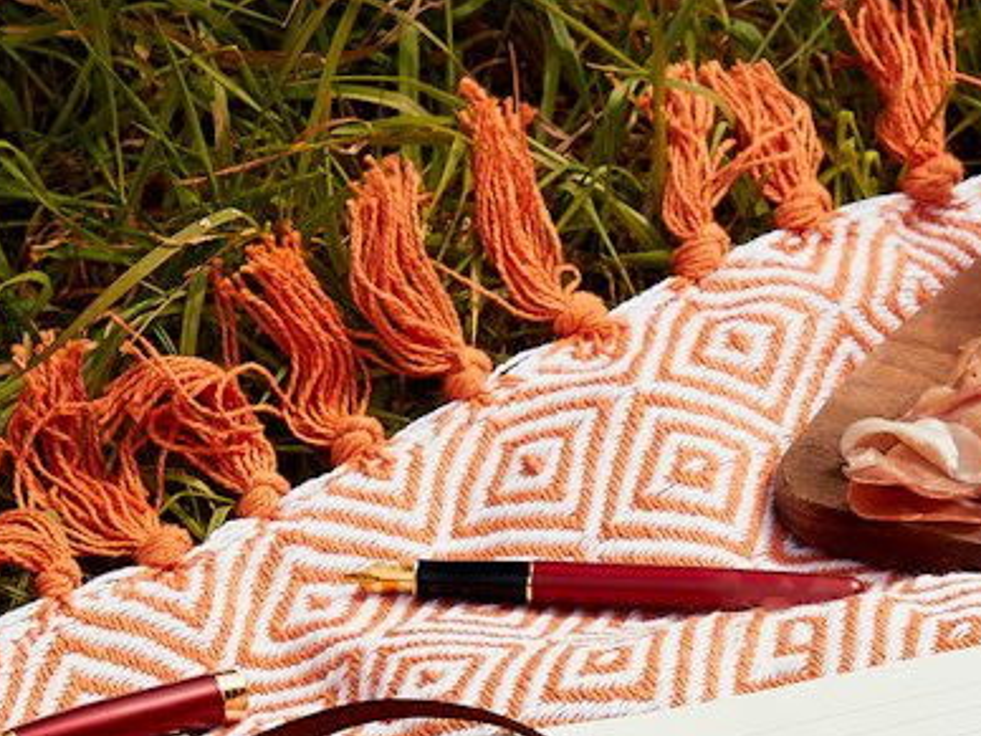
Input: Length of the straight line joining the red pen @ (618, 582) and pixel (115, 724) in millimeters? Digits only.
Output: 128
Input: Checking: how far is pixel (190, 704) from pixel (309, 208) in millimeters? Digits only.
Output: 202
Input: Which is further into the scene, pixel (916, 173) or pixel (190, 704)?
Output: pixel (916, 173)
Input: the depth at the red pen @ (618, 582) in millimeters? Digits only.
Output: 1109
